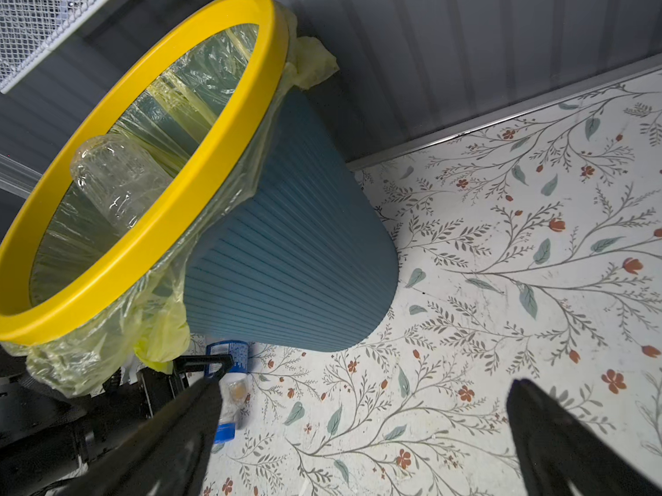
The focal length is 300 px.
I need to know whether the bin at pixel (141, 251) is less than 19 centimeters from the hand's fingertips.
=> Yes.
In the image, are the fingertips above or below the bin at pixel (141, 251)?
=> Below.
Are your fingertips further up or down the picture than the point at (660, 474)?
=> Up.
